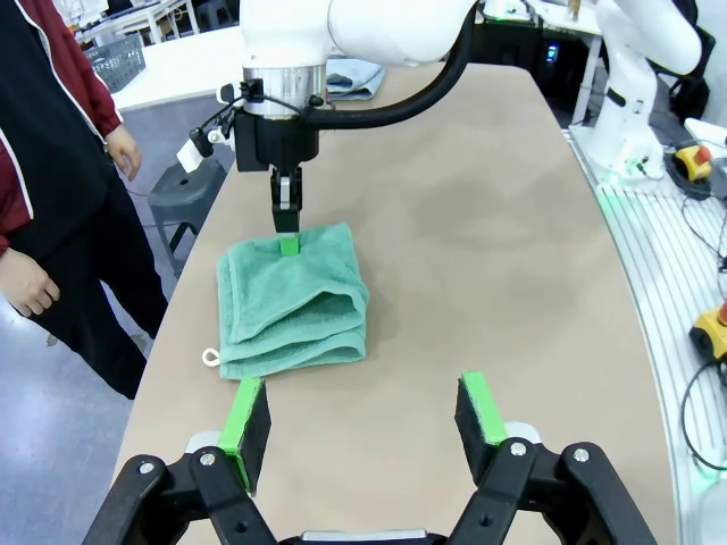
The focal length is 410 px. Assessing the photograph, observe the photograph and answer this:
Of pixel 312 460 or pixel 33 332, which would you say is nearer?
pixel 312 460

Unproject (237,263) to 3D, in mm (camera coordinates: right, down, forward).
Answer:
(-152, -20, 493)

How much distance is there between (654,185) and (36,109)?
50.23 inches

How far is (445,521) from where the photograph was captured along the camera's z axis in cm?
32.4

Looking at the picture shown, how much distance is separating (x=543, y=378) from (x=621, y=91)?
66.5 centimetres

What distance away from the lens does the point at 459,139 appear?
676 mm

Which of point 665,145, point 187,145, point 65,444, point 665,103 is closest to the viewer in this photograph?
point 187,145

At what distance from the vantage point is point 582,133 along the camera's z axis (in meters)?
0.882

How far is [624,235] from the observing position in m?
0.698

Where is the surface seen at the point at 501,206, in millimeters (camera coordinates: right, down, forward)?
(202, -107, 565)

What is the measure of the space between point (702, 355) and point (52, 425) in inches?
80.63

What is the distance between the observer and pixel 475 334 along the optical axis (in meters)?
0.443

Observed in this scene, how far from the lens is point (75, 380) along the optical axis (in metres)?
1.406

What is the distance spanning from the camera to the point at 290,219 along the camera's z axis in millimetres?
437

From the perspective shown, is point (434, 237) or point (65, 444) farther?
point (65, 444)

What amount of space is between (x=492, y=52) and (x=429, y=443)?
191.0cm

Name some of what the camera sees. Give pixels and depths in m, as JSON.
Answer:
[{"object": "green towel", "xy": [297, 300], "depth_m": 0.446}]

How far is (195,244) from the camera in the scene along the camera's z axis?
0.562 metres
